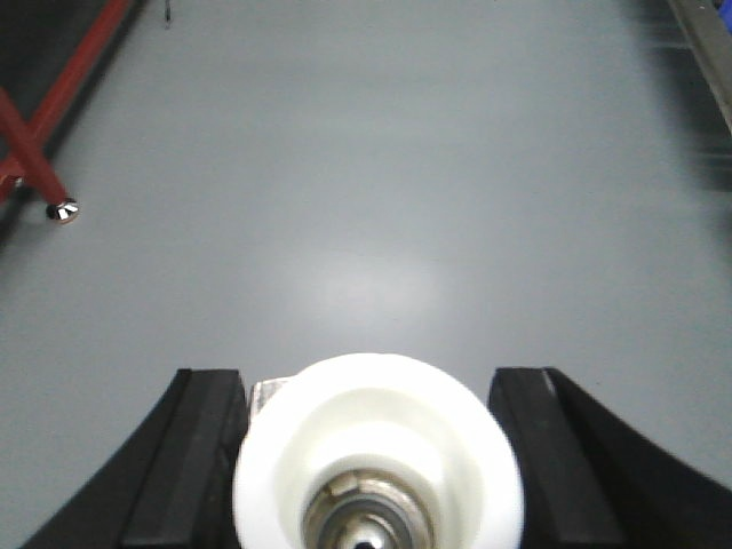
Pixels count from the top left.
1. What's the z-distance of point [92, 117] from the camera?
1.76 m.
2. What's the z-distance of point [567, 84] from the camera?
1.82 m.
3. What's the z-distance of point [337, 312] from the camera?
1.34 m.
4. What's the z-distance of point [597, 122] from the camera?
1.71 m.
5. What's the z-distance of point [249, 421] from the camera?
0.13 m.
